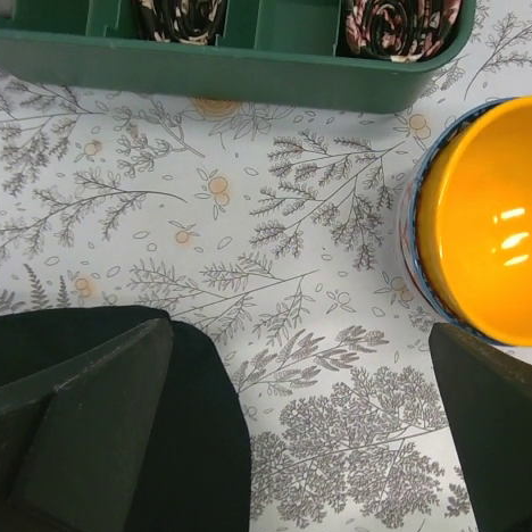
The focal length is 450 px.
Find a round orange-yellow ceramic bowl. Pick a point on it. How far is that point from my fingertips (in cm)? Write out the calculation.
Where the fingertips would meet: pixel (299, 331), depth ≈ 14.9 cm
Round orange-yellow ceramic bowl: pixel (523, 216), depth ≈ 23.0 cm
Forward = object depth - fingertip depth = 23.0 - 14.9 = 8.1 cm
Right of the fingertips ≈ 11.6 cm
Down from the fingertips ≈ -4.9 cm
Total distance = sqrt(forward^2 + right^2 + down^2) = sqrt(8.1^2 + 11.6^2 + (-4.9)^2) = 15.0 cm
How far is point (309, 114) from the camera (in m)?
0.298
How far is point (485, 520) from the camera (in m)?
0.106
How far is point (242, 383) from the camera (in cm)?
29.9
